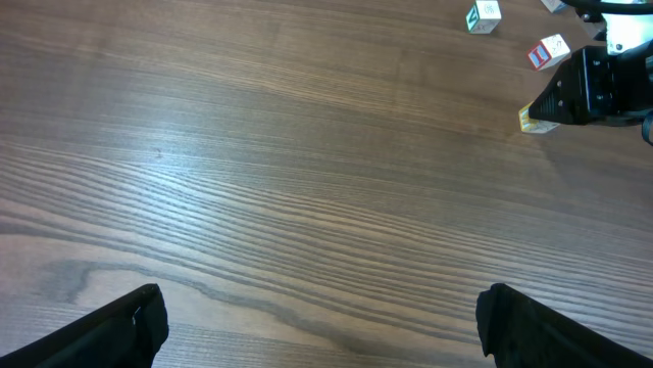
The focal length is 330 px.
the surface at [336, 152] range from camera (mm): 392
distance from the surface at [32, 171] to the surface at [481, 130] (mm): 521
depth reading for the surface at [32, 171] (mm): 356
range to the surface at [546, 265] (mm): 378
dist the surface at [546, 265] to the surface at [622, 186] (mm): 155
